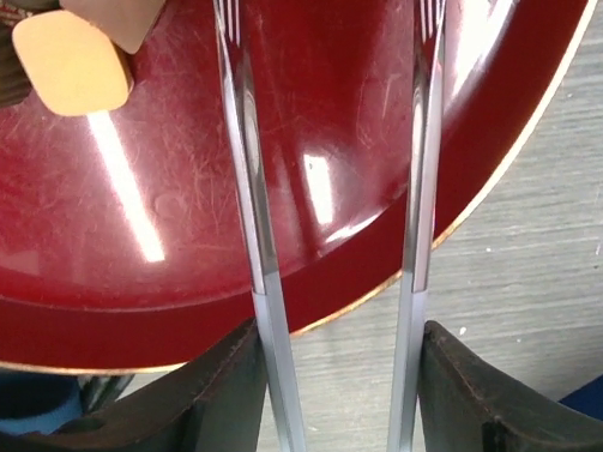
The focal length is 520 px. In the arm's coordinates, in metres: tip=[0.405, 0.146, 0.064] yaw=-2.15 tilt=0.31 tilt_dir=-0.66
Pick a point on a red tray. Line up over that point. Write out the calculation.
Red tray: at (47, 255)
Going straight down, the gripper lands at: (337, 252)
Offset right in the image ≈ -0.107 m
Offset up in the image ≈ -0.004 m
Image right, in the arm's axes = (cos(yaw), sin(yaw)) = (cos(-2.15), sin(-2.15)) = (-0.547, -0.837)
Image up, in the arm's axes = (-sin(yaw), cos(yaw)) = (0.837, -0.547)
Move = offset right × image right + offset up × image up = -0.107 × (-0.547, -0.837) + (-0.004) × (0.837, -0.547) = (0.055, 0.092) m
Target = tip + move = (0.405, 0.146) + (0.055, 0.092) = (0.460, 0.238) m
Length of the move = √(0.055² + 0.092²) = 0.107 m
Lined up before moving (within 0.02 m)? 0.107 ≥ 0.02, so no
